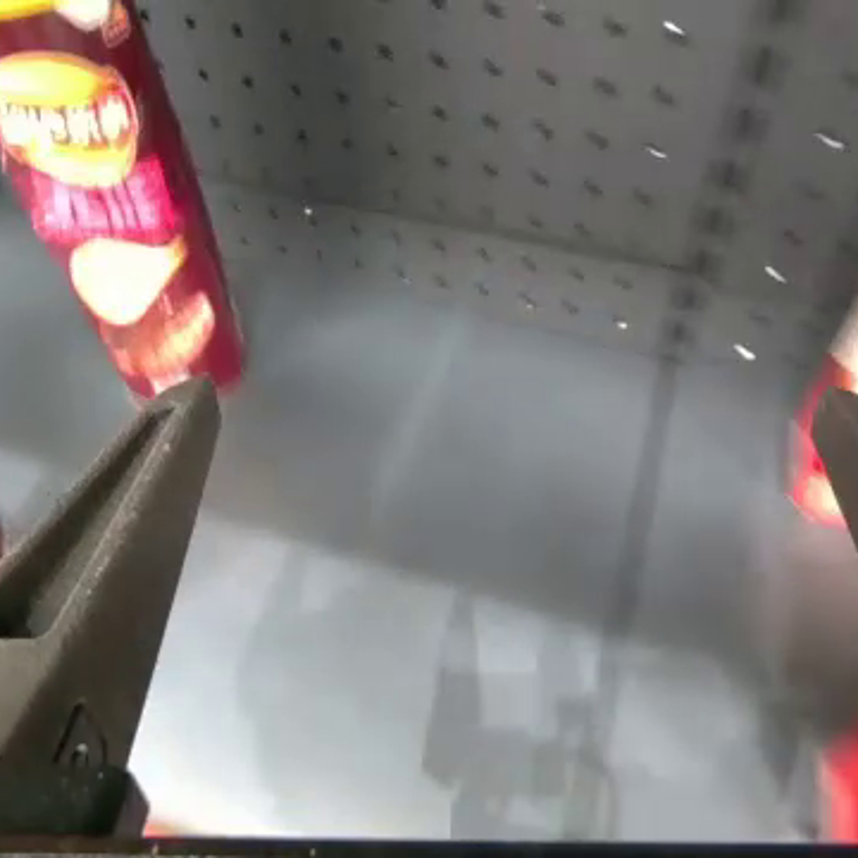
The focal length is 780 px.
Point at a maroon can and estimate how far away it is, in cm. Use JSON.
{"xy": [58, 75], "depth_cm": 25.4}
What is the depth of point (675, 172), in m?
0.332
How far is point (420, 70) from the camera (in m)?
0.332
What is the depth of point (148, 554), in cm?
9.1
